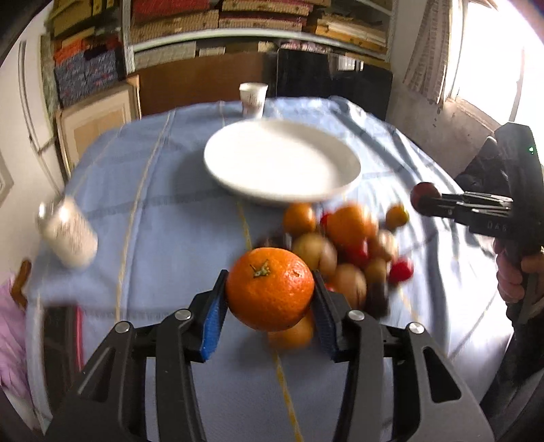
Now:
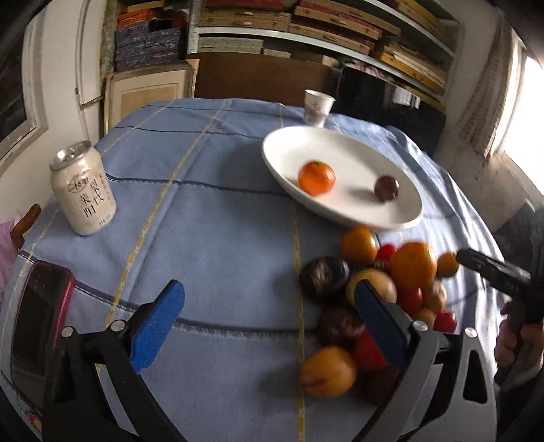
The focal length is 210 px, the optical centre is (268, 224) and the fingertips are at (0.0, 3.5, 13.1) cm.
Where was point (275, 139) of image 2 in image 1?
[213, 144]
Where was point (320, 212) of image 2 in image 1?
[258, 200]
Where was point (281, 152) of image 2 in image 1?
[220, 154]
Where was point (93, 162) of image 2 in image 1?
[70, 207]
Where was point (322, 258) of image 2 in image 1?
[268, 238]
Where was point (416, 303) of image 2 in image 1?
[363, 258]
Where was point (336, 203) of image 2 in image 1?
[275, 187]
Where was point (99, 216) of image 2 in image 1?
[85, 249]
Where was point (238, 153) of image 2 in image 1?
[186, 163]
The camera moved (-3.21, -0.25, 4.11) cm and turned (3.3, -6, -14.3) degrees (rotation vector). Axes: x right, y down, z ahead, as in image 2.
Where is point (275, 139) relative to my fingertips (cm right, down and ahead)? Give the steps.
Match in image 1: (213, 144)
Lens distortion: too large to triangulate
Depth by eye ≈ 30.5 cm
Right of the camera ≈ 1.0 cm
Down from the camera ≈ -13.1 cm
Offset = (right, down, depth) - fingertips = (1.0, -13.1, 30.5) - (0.0, 3.5, 13.1) = (1.0, -16.6, 17.4) cm
Between the fingers? no
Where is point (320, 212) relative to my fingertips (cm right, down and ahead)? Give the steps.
Match in image 1: (258, 200)
Lens distortion: small
Corrected for the turn = (258, 200) rotated by (-3.3, 6, 14.3) degrees = (285, 213)
Disparity in x = 285 - 320 = -35 px
Pixels from centre = 285 - 268 = 17 px
Depth = (focal length × move right - pixels from centre × move ahead) / disparity = (210 × (-3.21) - 17 × 4.11) / (-35) = (-674.1 - 69.87) / (-35) = -743.97 / (-35) = 21.3 cm
Right of the camera = (x - centre x) × depth / focal length = (320 - 268) × 21.3 / 210 = 5.3 cm
Down from the camera = (y - centre y) × depth / focal length = (212 - 224) × 21.3 / 210 = -1.2 cm
Offset = (right, down, depth) - fingertips = (5.3, -1.2, 21.3) - (0.0, 3.5, 13.1) = (5.3, -4.7, 8.2) cm
Between the fingers? no
